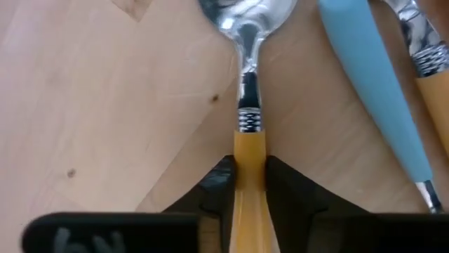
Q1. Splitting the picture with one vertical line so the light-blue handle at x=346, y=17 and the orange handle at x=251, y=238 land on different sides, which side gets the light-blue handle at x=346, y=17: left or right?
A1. right

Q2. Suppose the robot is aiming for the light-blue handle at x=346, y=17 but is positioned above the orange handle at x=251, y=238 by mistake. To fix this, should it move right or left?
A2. right

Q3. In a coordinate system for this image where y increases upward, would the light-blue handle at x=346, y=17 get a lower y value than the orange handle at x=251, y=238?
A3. no

